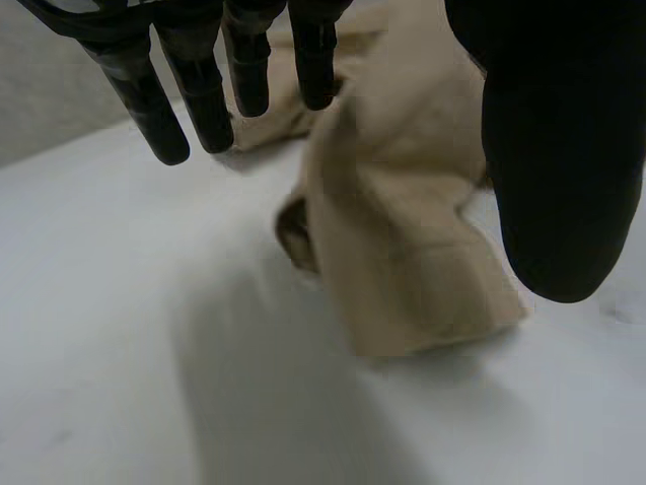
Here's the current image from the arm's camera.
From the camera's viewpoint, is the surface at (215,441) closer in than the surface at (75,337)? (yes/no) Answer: Yes
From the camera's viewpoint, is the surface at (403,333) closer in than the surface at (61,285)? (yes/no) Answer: Yes
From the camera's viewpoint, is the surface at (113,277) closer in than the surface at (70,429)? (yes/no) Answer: No
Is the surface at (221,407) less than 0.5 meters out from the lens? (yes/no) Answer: Yes
